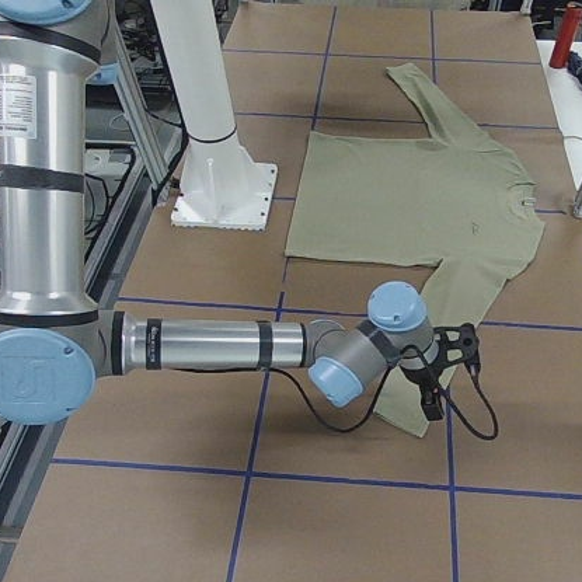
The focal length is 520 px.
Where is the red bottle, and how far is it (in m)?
(571, 23), 1.943 m
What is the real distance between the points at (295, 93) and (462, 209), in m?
0.772
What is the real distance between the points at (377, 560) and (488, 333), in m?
0.571
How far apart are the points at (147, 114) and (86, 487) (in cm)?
89.2
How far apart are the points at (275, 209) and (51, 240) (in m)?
0.929
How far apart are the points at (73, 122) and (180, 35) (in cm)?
62.1
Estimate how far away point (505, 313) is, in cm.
125.3
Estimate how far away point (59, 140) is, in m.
0.556
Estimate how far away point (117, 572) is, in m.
0.919
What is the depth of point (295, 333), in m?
0.824
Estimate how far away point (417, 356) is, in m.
0.774
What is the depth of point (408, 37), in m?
2.045
